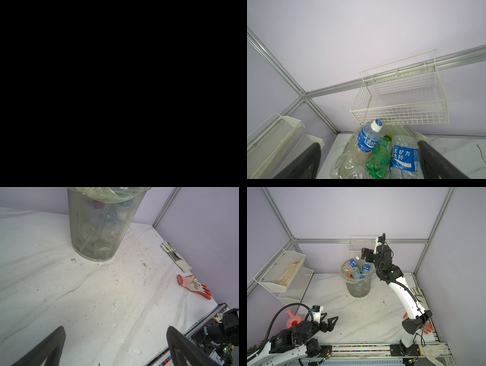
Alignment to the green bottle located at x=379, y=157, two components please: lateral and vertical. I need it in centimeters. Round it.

3 centimeters right, 20 centimeters down.

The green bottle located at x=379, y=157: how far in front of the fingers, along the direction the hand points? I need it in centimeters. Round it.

Roughly 11 centimeters.

